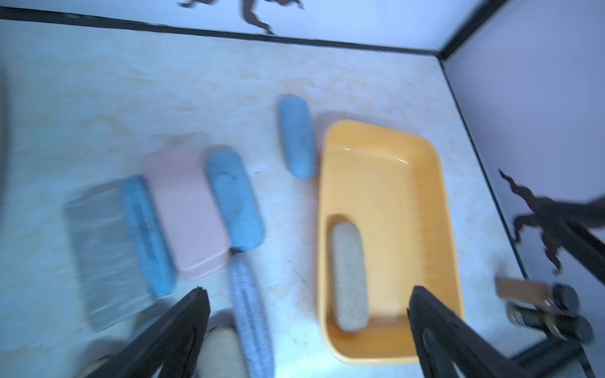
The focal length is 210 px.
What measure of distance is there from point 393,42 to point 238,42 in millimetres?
439

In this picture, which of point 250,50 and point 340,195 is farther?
point 250,50

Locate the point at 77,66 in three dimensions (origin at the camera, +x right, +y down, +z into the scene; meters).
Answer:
(-0.387, -0.187, 0.360)

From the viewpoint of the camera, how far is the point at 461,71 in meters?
0.671

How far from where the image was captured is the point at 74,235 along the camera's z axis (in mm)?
269

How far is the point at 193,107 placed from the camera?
1.287 feet

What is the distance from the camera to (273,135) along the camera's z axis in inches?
16.46

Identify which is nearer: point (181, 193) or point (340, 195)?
point (181, 193)

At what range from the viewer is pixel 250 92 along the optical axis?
0.434 metres

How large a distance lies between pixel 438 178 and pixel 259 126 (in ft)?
1.210

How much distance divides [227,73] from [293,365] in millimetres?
502

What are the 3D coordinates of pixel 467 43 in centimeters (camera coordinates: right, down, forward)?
(49.6, -39.5, 63.7)

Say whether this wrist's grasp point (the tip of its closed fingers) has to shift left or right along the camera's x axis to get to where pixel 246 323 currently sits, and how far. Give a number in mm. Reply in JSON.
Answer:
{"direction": "left", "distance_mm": 73}

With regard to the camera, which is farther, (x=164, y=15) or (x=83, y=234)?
(x=164, y=15)

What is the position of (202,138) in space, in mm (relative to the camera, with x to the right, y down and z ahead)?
(-183, -75, 379)

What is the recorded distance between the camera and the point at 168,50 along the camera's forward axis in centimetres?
41.3

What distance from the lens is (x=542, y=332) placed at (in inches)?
18.23

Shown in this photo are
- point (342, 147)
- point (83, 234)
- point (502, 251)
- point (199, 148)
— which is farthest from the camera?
point (502, 251)

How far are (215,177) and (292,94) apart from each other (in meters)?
0.243

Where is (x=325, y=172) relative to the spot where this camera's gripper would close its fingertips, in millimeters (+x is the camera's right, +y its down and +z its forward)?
(36, -67, 256)

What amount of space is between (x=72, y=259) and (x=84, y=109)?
0.728 feet

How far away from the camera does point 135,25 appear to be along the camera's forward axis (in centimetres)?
41.4

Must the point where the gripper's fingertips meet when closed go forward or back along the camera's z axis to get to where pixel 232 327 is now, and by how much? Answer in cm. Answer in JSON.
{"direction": "forward", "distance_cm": 20.3}

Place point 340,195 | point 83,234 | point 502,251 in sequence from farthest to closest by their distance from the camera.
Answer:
point 502,251 > point 340,195 > point 83,234

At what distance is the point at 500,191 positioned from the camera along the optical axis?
0.596 m

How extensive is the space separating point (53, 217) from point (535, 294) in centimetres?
81.9

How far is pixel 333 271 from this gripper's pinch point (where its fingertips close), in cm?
26.1
